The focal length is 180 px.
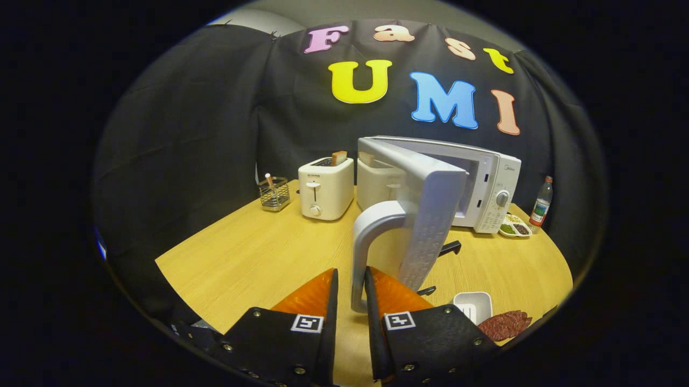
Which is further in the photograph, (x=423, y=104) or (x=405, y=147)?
(x=423, y=104)

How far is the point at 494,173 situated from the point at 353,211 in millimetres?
405

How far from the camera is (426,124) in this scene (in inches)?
25.81

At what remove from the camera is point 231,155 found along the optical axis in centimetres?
71.7

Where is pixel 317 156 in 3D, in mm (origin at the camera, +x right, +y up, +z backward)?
(-161, 255, -845)

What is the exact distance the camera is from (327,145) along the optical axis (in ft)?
2.67

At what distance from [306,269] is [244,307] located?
0.15 metres

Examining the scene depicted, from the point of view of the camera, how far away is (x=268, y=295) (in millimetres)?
229

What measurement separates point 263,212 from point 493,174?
665 mm

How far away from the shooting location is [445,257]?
31.8cm

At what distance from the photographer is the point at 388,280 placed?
4.49 inches

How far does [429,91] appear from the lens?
58.3 cm

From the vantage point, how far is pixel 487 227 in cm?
35.3

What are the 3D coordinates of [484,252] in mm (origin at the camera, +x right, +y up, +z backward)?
(319, -141, -311)

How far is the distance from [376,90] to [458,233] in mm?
748

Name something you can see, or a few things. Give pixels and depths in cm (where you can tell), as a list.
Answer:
- small white bowl [472, 305]: 17.5 cm
- white microwave [487, 188]: 33.0 cm
- bottle [541, 203]
- white toaster [325, 188]: 43.5 cm
- wooden table [253, 258]: 31.9 cm
- divided dish [514, 226]

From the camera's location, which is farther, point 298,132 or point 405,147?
point 298,132

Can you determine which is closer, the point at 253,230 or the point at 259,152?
the point at 253,230
